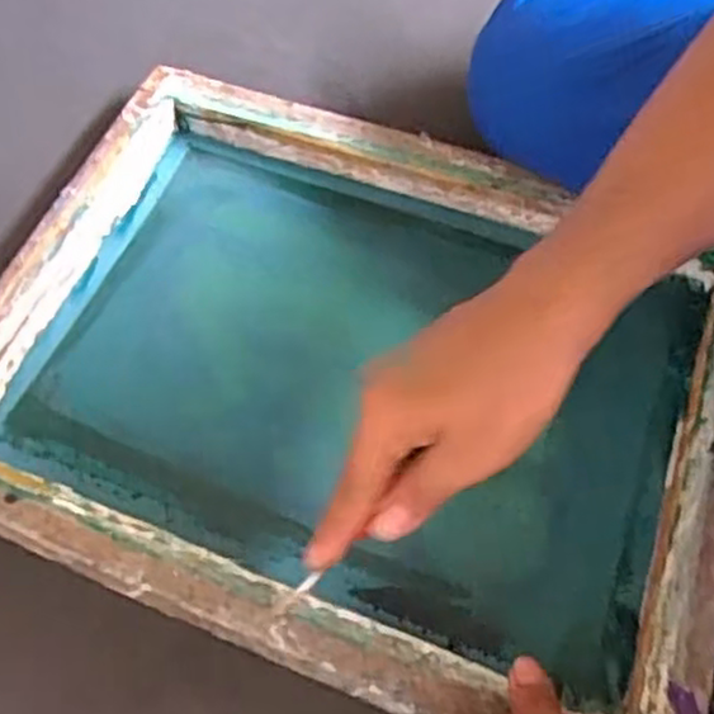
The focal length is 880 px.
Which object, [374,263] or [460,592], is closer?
[460,592]

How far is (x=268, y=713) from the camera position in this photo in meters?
0.474

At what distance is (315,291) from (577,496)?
0.214 metres

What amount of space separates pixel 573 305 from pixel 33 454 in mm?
338

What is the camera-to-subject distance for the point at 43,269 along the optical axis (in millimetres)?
564

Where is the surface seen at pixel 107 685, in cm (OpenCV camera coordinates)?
(-13.4, 17.3, 47.6)

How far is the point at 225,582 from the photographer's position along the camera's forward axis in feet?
1.551

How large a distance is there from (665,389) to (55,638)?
0.391 metres

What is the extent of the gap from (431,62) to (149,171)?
0.256 meters

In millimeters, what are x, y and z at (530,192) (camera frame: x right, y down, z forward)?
(116, -114, 601)

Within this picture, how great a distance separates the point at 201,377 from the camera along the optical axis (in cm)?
56.8

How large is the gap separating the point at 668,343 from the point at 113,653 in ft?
1.252

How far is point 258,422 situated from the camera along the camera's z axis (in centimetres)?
55.4

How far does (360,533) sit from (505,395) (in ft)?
0.318

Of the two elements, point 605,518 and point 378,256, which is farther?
point 378,256

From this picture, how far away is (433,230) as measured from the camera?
631 mm

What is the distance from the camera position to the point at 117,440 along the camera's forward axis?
0.541 m

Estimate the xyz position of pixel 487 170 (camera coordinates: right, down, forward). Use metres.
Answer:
(0.088, -0.130, 0.609)

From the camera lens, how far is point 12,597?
0.492 m

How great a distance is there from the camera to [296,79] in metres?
0.712
